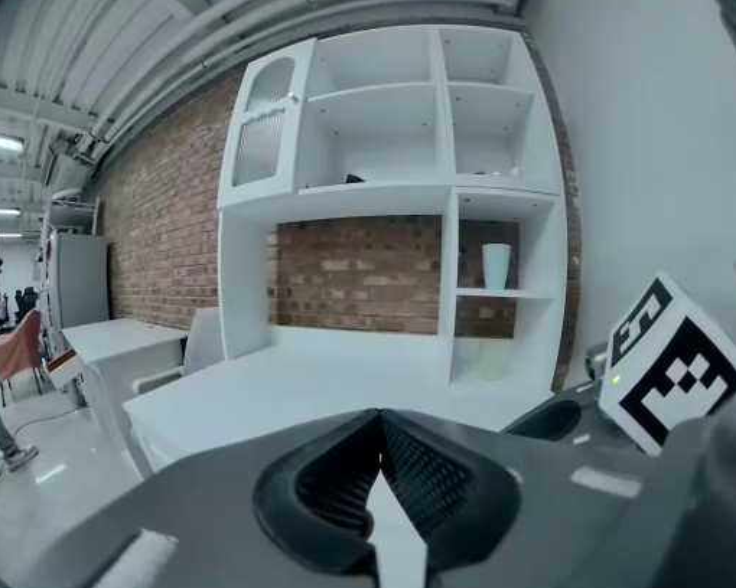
Operator: The spot at pixel 368,312 — depth? Answer in a sentence.
Robot: The camera's distance to the spot at pixel 368,312 comes out to 86.9 centimeters.
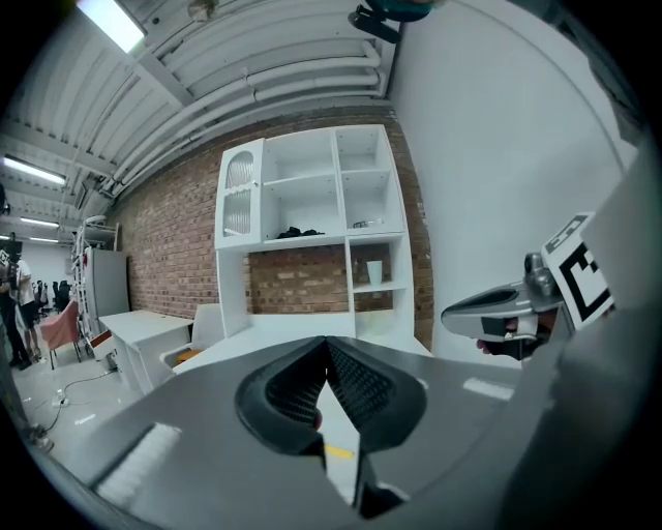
Operator: The spot at pixel 205,166 — depth? Answer in a sentence.
Robot: The camera's distance to the spot at pixel 205,166 comes out to 114.2 centimeters.
